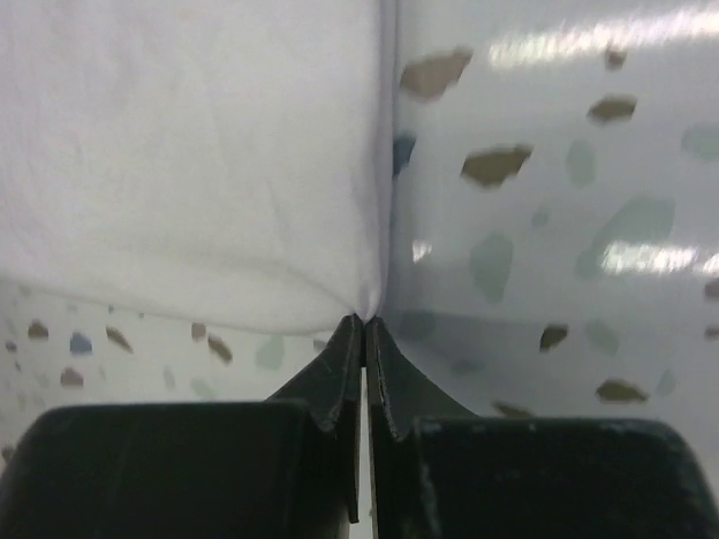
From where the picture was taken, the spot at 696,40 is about 10.2 cm away.
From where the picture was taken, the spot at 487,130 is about 12.5 cm away.
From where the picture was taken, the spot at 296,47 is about 13.3 cm away.
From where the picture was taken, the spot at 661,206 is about 11.3 cm away.
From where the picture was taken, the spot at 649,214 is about 11.5 cm away.
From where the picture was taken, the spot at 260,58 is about 13.8 cm away.
